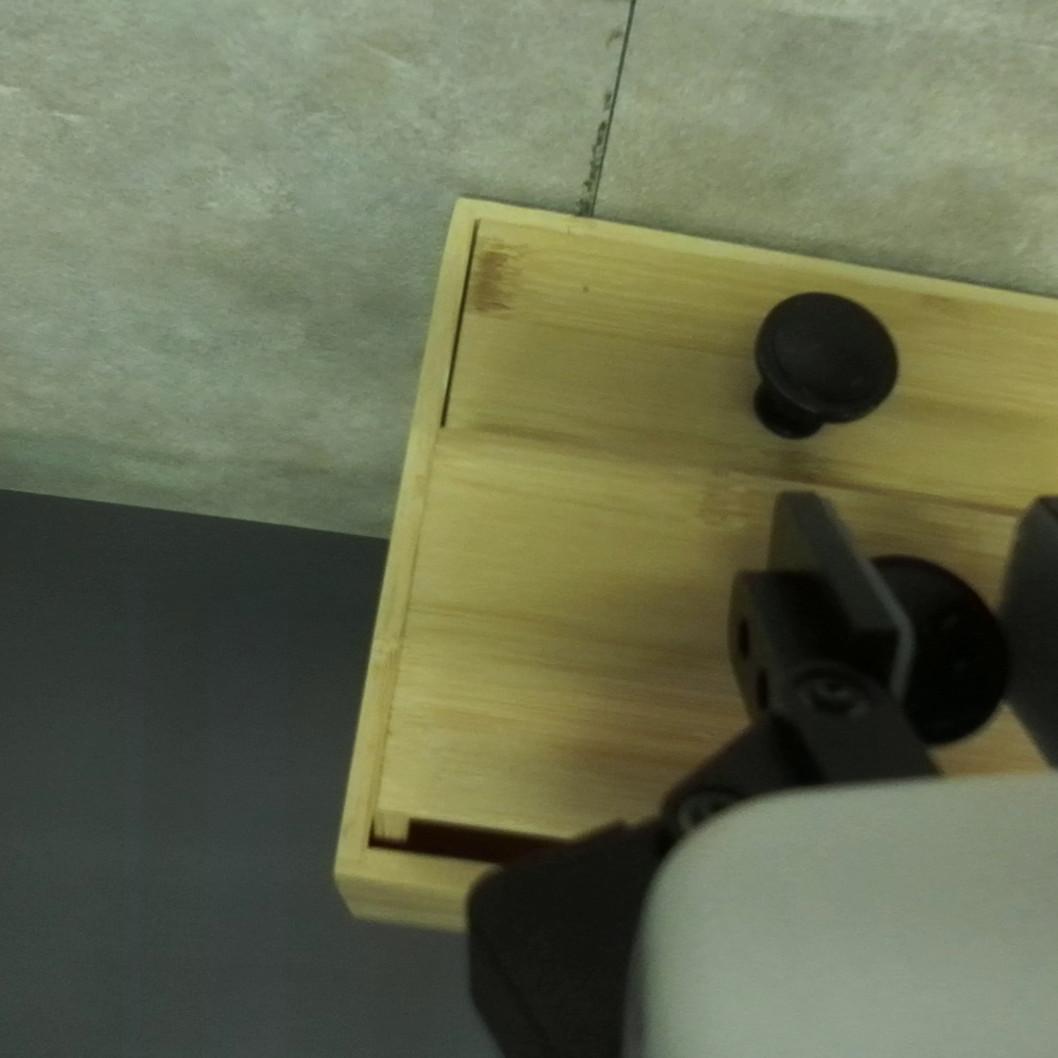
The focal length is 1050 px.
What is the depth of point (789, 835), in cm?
7.7
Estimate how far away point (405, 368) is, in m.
0.34
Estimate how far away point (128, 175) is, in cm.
26.9
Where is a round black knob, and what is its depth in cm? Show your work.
Location: (825, 343)
Opposite edges: (757, 365), (896, 365)
Size in the image = 896 - 757 = 139 px
True size ≈ 2.8 cm
Depth = focal length · true size / size in the image = 1050 · 2.8 / 139 = 21.2 cm
